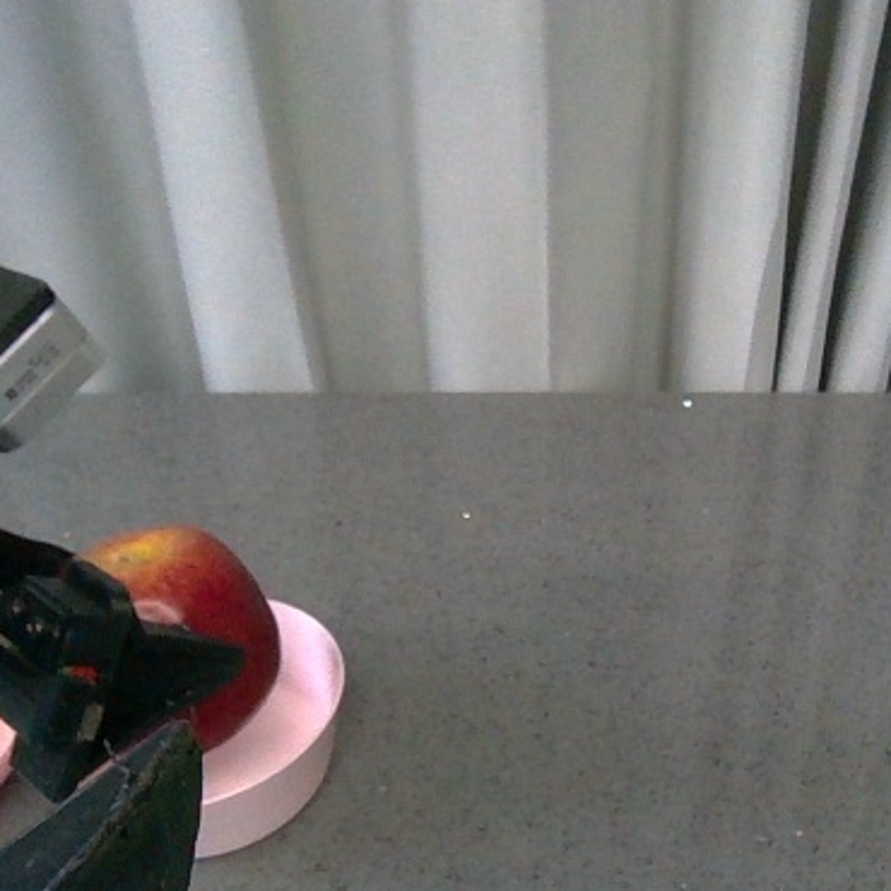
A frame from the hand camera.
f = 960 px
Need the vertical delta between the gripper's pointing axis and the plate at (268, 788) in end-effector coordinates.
Down: 19 cm.
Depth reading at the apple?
35 cm.
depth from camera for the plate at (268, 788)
36 cm.
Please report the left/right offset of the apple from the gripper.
Left: 13 cm.
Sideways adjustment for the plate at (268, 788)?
Left: 10 cm.
